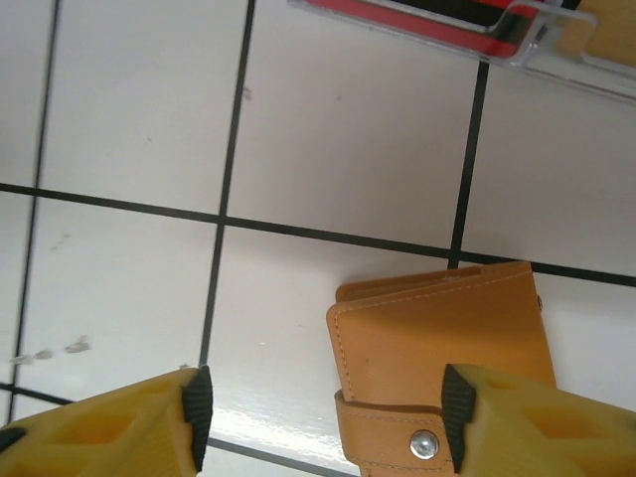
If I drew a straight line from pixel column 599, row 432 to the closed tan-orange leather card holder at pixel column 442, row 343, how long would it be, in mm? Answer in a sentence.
The Euclidean distance from pixel column 599, row 432 to the closed tan-orange leather card holder at pixel column 442, row 343 measures 79 millimetres.
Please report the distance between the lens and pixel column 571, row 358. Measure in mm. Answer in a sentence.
Looking through the camera, pixel column 571, row 358 is about 147 millimetres away.
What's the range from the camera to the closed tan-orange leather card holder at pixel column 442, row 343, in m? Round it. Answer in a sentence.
The z-distance from the camera to the closed tan-orange leather card holder at pixel column 442, row 343 is 0.14 metres.
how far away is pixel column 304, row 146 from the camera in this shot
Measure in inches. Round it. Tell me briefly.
The depth of pixel column 304, row 146 is 7 inches.
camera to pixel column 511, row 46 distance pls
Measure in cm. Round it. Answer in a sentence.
From the viewpoint of this photo, pixel column 511, row 46 is 14 centimetres away.
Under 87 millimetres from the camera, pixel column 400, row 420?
no
